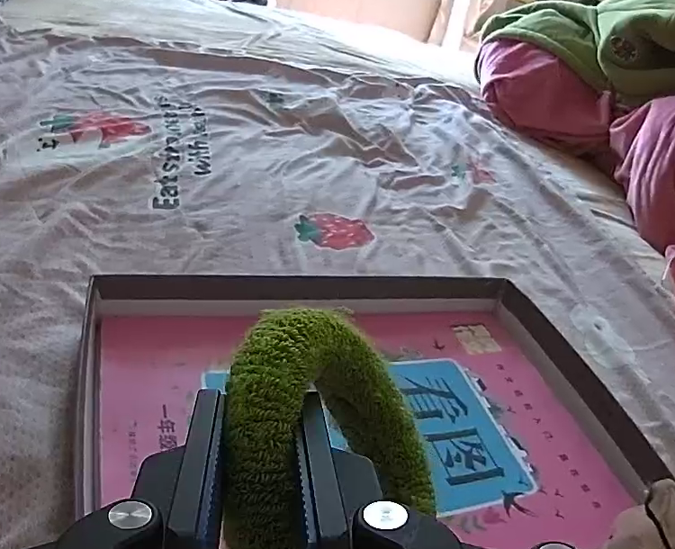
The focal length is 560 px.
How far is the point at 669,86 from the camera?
0.764 m

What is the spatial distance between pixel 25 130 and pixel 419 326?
417mm

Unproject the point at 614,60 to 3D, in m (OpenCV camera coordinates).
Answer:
(0.501, -0.368, 0.846)

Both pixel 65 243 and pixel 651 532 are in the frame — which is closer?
pixel 651 532

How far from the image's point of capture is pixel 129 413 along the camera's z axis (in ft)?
0.871

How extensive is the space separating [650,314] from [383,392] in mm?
468

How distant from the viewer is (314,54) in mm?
1114

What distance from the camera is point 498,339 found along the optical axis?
39.8 cm

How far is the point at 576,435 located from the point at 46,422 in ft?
1.024

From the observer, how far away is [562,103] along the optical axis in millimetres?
925

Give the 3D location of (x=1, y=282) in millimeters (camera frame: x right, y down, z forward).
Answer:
(-209, 6, 302)

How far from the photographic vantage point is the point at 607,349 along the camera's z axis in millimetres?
424

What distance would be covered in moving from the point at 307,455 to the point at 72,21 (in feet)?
3.871

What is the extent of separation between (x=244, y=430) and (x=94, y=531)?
0.130 feet

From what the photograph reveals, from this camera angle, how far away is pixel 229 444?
0.334 ft

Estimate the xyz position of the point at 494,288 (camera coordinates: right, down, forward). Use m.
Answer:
(0.123, 0.011, 0.422)

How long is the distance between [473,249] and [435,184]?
129 mm

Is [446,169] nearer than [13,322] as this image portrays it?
No

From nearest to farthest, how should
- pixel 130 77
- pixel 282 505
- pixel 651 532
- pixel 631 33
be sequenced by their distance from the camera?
1. pixel 282 505
2. pixel 651 532
3. pixel 130 77
4. pixel 631 33

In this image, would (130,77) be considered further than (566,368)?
Yes

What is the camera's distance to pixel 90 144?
0.489 m

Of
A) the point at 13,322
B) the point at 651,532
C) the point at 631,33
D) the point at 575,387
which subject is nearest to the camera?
the point at 651,532

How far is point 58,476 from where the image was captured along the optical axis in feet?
0.722
